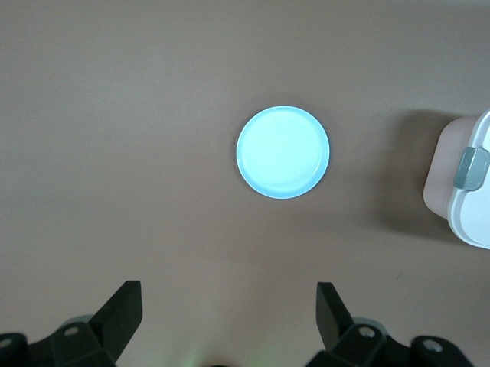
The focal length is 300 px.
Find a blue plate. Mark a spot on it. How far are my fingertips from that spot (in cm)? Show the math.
Where the fingertips would meet: pixel (228, 298), depth ~ 16.4 cm
Blue plate: pixel (283, 147), depth ~ 60.4 cm
Forward = object depth - fingertip depth = 60.4 - 16.4 = 44.0 cm
Right of the fingertips ~ 8.4 cm
Down from the fingertips ~ -14.3 cm
Total distance = sqrt(forward**2 + right**2 + down**2) = sqrt(44.0**2 + 8.4**2 + (-14.3)**2) = 47.0 cm
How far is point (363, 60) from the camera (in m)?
0.57
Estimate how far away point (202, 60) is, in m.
0.58
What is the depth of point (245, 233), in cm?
64.6
